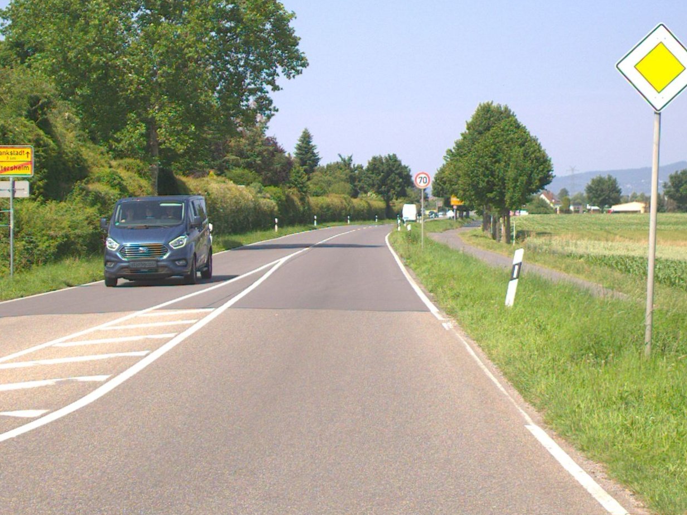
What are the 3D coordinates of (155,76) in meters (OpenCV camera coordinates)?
(-7.55, -7.24, 77.02)

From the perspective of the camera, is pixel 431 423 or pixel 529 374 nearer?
pixel 431 423

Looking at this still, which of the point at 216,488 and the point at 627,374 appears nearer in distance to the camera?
the point at 216,488

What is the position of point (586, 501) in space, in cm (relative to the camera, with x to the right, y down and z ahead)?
(128, 127, 1007)

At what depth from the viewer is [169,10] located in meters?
76.5

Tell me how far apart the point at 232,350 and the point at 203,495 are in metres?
10.6

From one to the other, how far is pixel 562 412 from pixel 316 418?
1.82 m

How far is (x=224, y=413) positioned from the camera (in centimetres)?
1437

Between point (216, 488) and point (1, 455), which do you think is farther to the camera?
point (1, 455)

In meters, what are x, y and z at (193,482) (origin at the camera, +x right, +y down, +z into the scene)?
(-0.84, 1.24, 10.67)

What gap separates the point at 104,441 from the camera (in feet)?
41.4

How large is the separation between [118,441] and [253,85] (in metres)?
67.4

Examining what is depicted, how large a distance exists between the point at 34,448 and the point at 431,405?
13.3 ft

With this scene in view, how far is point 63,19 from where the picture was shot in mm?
77156

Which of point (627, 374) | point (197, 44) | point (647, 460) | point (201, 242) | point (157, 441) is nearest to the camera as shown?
point (647, 460)

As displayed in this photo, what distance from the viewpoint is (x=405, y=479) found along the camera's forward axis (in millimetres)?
10868

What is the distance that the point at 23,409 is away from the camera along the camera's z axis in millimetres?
14570

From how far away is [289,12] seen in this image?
77892 millimetres

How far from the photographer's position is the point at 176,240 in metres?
41.8

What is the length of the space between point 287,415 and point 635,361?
366cm

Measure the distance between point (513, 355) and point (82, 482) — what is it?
31.7ft

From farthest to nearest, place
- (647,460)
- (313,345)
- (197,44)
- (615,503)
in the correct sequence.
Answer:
(197,44), (313,345), (647,460), (615,503)

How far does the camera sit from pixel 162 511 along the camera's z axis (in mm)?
9681
